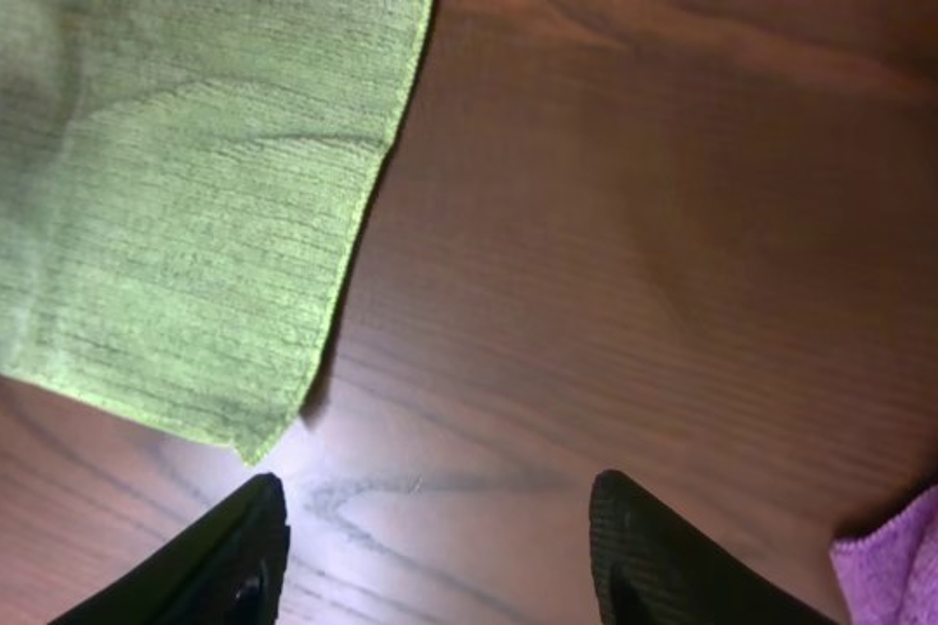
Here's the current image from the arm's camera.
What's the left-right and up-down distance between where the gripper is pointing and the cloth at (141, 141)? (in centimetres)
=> 13.9 to the left, 3.4 up
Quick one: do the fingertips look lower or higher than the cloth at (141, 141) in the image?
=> lower
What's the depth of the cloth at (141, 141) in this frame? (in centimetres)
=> 26.7
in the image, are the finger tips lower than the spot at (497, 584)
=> no
